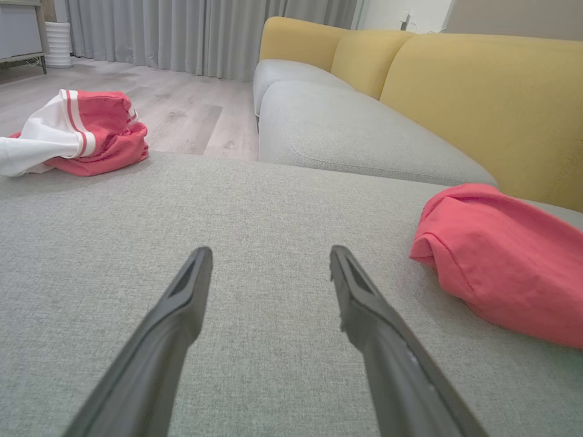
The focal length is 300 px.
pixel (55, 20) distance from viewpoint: 248 centimeters
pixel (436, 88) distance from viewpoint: 114 centimeters
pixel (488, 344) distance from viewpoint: 23 centimeters
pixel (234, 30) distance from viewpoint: 322 centimeters
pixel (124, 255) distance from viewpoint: 23 centimeters
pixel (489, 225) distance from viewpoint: 24 centimeters
